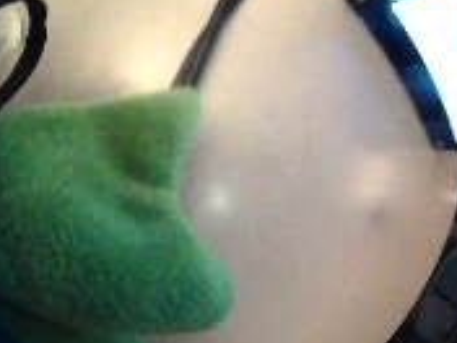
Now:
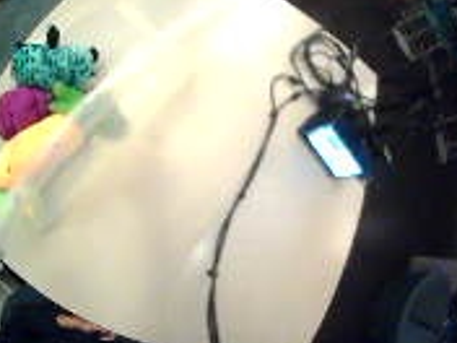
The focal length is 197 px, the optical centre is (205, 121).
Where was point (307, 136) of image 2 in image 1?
[385, 2]
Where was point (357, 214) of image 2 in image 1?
[448, 213]
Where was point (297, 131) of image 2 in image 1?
out of view
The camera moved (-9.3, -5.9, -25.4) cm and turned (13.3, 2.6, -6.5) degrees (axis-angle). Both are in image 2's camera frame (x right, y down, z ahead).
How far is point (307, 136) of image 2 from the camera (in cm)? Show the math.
Same point in image 1: (385, 2)
Lens distortion: too large to triangulate
Depth by eye ≈ 33.7 cm
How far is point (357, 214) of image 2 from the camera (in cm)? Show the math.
Same point in image 1: (448, 213)
Lens distortion: too large to triangulate
Depth by eye ≈ 32.5 cm
